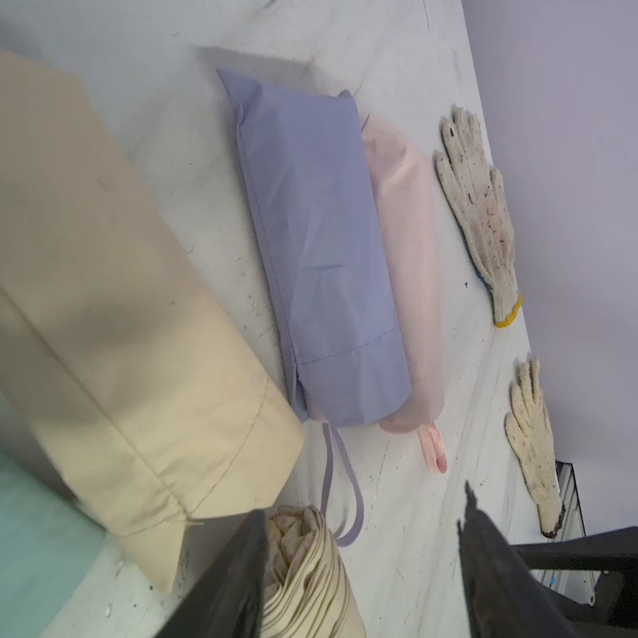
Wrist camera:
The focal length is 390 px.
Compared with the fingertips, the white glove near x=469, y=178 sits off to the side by 10.1 centimeters right.
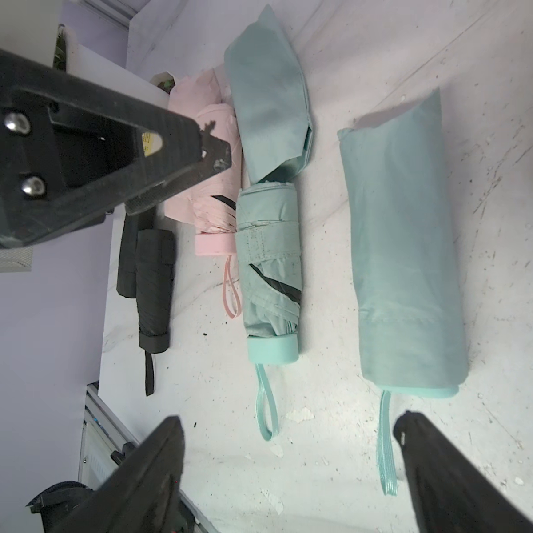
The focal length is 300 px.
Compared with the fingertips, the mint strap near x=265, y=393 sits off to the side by 2.9 centimeters left.
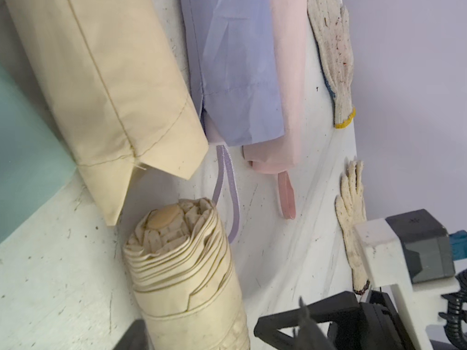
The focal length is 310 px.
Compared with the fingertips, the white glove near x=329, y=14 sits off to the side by 13.6 centimeters right.
